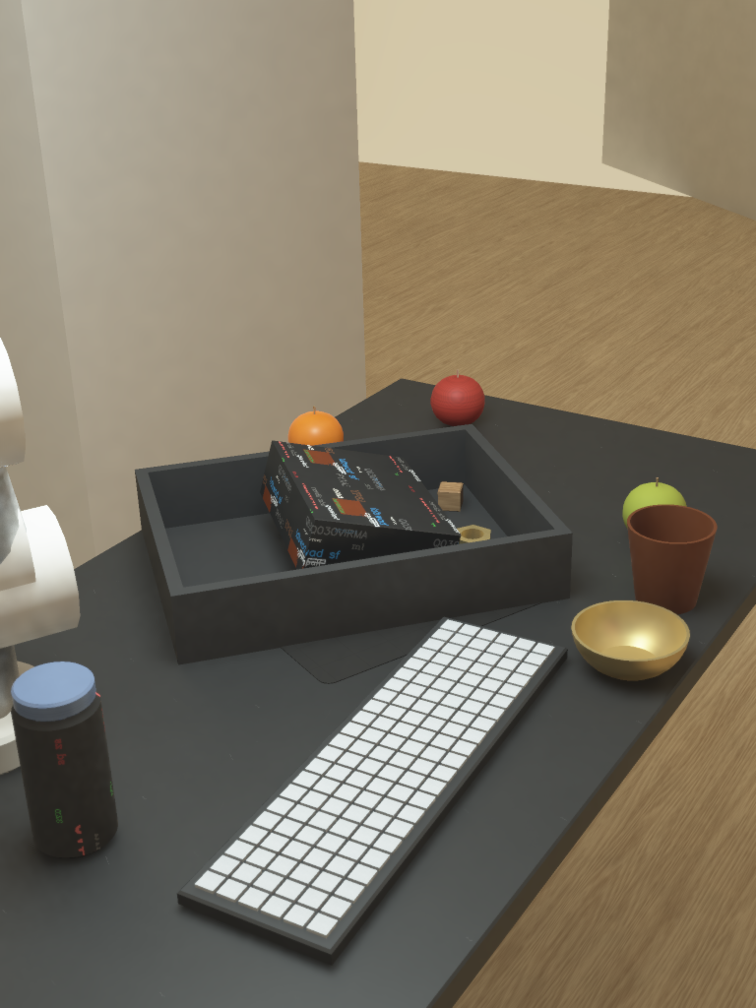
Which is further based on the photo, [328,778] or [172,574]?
[172,574]

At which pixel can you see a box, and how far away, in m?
[349, 505], 1.345 m

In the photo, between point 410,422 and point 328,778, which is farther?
point 410,422

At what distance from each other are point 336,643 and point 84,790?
355 mm

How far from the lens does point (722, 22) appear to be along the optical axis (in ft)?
17.275

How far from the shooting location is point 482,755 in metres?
1.096

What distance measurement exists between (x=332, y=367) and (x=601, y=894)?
128.2cm

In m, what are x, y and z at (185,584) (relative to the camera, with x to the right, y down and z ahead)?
(-0.202, 0.084, 1.393)

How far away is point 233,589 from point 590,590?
375 mm

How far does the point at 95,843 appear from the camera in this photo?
39.85 inches

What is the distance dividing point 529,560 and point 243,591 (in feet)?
0.942

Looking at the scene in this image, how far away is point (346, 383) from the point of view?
111.18 inches

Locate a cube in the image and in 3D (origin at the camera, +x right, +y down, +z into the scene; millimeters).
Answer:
[450,496], at (83, -8, 1523)

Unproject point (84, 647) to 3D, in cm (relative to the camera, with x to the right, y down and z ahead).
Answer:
(-28.6, 13.9, 129.2)

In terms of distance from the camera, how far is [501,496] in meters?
1.472

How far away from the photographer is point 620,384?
3693 mm

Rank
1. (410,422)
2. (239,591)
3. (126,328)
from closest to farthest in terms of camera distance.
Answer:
1. (239,591)
2. (410,422)
3. (126,328)

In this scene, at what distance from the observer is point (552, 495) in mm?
1570

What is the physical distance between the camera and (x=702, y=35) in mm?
5405
